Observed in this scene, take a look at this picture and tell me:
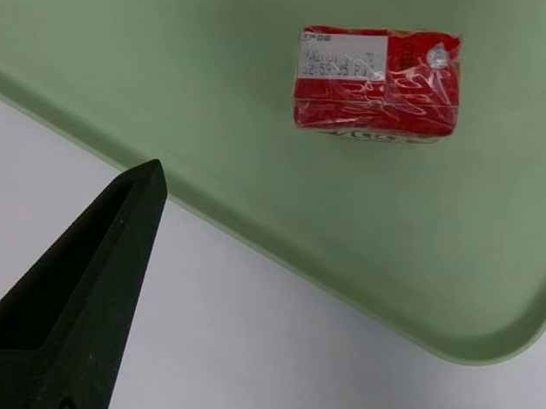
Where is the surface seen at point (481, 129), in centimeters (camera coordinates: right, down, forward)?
(9.0, -3.3, 23.6)

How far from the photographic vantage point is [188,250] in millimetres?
273

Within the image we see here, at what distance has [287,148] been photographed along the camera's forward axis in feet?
0.833

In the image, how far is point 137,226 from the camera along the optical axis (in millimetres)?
106

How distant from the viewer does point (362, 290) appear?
0.259 meters

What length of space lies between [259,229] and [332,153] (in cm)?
4.8

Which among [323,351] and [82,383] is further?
[323,351]

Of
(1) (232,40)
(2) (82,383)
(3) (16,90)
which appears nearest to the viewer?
(2) (82,383)

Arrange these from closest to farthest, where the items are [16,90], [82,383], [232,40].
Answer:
[82,383] < [232,40] < [16,90]

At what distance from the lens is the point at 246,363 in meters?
0.277

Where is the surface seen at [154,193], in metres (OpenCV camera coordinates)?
(-0.023, -0.002, 0.116)

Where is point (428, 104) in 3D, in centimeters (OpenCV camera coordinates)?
(4.3, -2.8, 15.3)

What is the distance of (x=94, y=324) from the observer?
0.282 ft

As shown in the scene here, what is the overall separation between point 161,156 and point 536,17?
0.573 ft

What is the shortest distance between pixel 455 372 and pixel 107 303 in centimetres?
21.1

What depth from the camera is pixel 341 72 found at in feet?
0.511

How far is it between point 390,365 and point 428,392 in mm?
22

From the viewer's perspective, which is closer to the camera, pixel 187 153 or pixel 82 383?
pixel 82 383

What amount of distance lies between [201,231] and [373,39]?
0.144 meters

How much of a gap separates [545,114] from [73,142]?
0.208 m

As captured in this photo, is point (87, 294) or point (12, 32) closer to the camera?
point (87, 294)

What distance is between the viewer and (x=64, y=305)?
8.9 cm

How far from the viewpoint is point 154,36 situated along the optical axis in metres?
0.257
